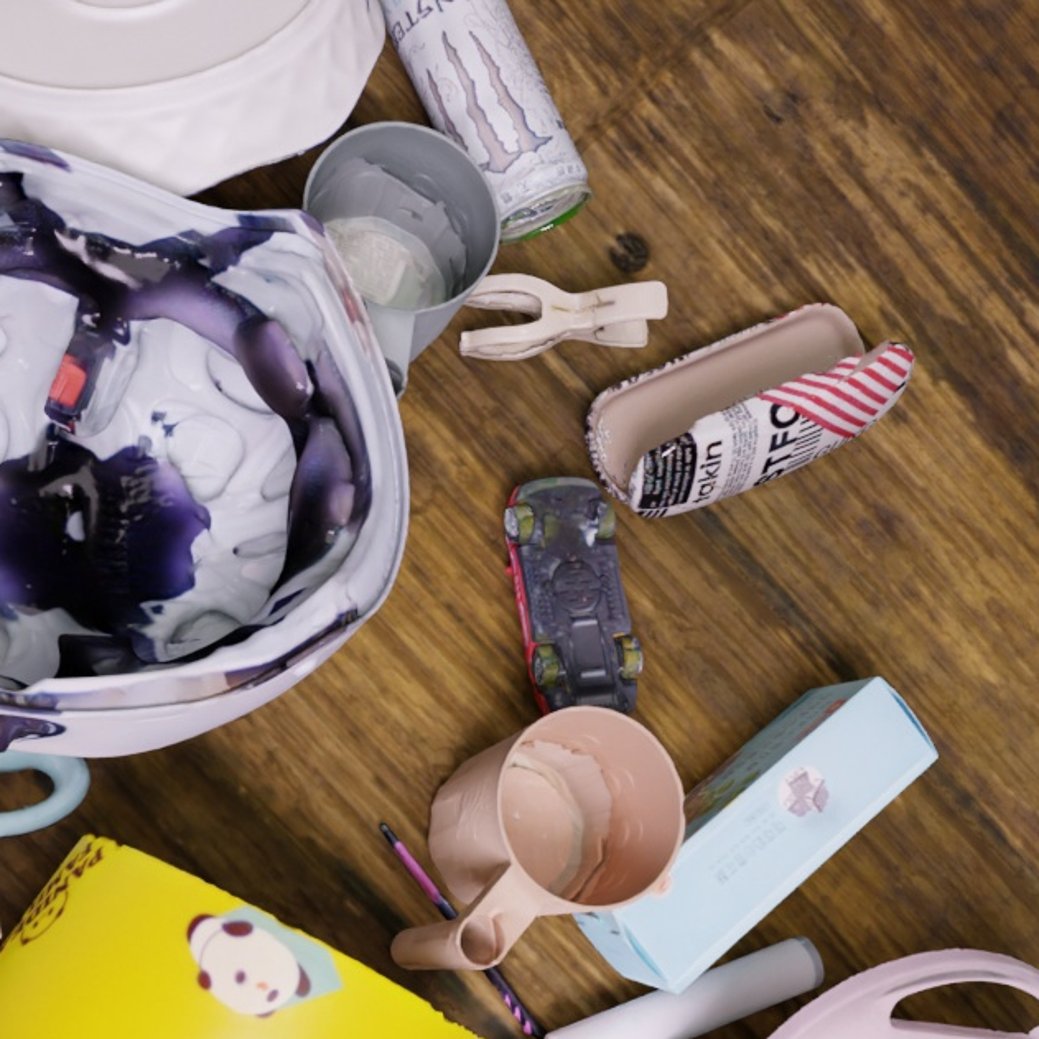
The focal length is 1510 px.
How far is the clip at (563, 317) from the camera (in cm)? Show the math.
Edge pixels: (465, 303), (669, 303)
True span: about 9.8 cm
Apparent span = 669 - 465 = 204 px
Distance from the camera = focal length * true span / apparent span = 1510 * 9.8 / 204 = 72.5 cm
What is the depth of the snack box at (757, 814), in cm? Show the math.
Edge pixels: (610, 963), (901, 697)
True span: about 18.5 cm
Apparent span = sqrt((901 - 610)^2 + (963 - 697)^2) = 394 px
Distance from the camera = focal length * true span / apparent span = 1510 * 18.5 / 394 = 70.9 cm
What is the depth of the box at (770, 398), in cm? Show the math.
Edge pixels: (600, 480), (909, 348)
True span: about 16.6 cm
Apparent span = sqrt((909 - 600)^2 + (480 - 348)^2) = 336 px
Distance from the camera = focal length * true span / apparent span = 1510 * 16.6 / 336 = 74.6 cm
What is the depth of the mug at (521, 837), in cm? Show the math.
Edge pixels: (391, 945), (684, 809)
True span: about 13.9 cm
Apparent span = sqrt((684 - 391)^2 + (945 - 809)^2) = 323 px
Distance from the camera = focal length * true span / apparent span = 1510 * 13.9 / 323 = 65.0 cm
